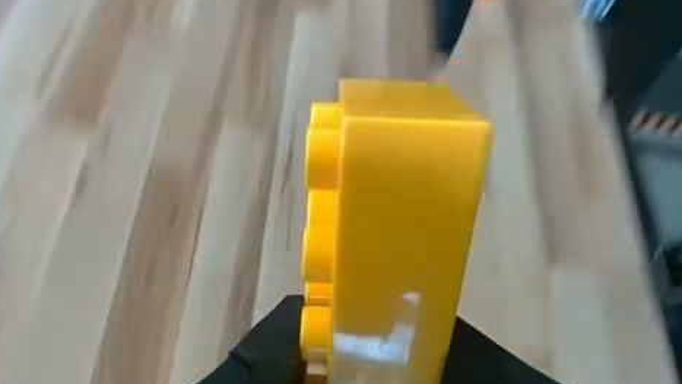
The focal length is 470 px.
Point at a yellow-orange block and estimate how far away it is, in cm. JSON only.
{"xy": [397, 263], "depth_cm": 7.3}
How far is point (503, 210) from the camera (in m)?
0.39
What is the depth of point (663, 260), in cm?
38.2
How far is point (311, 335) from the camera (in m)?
0.08
